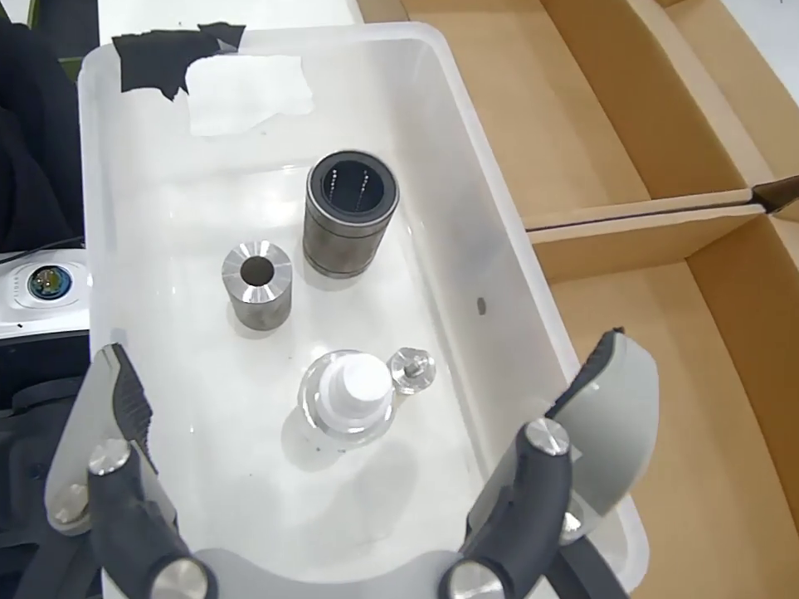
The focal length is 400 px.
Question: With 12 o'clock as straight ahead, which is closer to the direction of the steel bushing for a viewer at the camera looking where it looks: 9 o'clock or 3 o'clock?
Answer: 9 o'clock

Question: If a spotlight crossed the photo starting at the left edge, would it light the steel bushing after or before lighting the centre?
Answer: before

